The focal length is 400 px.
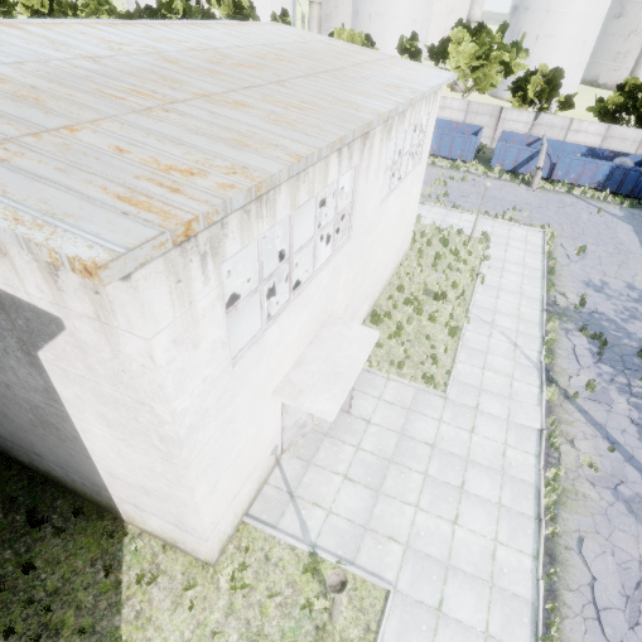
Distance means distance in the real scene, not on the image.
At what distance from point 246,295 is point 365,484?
6591 millimetres

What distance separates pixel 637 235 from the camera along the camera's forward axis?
24224 millimetres

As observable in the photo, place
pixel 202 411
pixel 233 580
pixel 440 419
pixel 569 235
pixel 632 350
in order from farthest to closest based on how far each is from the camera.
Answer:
pixel 569 235 > pixel 632 350 > pixel 440 419 > pixel 233 580 > pixel 202 411

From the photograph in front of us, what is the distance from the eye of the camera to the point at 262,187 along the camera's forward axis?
17.7ft

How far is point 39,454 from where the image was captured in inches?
378

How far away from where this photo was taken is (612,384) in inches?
549

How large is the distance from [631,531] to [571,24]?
67046mm

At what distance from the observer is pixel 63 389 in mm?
6876

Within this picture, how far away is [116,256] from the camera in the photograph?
3.66 m

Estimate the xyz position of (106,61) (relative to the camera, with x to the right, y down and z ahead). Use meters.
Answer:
(-4.27, -5.23, 8.37)

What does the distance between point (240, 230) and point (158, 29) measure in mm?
9826

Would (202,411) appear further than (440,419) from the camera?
No

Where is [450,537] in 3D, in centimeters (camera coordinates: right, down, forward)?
(320, 529, 972)

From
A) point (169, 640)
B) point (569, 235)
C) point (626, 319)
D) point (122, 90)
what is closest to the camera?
point (122, 90)

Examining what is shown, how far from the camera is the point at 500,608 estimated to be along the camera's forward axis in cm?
860

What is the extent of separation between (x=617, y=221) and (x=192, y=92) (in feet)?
95.0

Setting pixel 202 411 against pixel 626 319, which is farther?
pixel 626 319

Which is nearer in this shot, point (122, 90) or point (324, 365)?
point (122, 90)

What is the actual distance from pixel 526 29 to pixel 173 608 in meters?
73.0

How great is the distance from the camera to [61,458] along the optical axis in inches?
358

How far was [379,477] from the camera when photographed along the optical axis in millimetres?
10908

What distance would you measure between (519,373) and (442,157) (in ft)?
84.9

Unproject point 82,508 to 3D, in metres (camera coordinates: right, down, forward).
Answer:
(-5.46, 4.34, 9.86)
